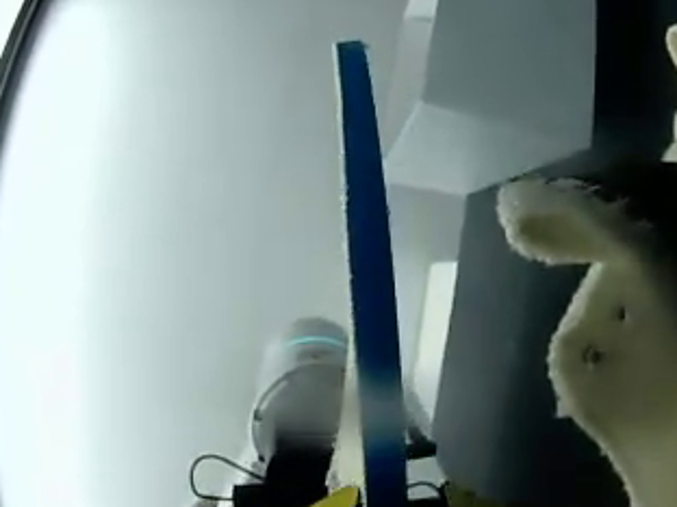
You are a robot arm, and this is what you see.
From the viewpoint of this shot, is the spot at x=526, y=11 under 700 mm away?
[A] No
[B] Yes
[B] Yes
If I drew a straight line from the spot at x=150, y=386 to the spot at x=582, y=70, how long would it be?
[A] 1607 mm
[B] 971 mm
[A] 1607 mm
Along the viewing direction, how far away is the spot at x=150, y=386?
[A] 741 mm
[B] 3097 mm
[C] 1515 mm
[C] 1515 mm
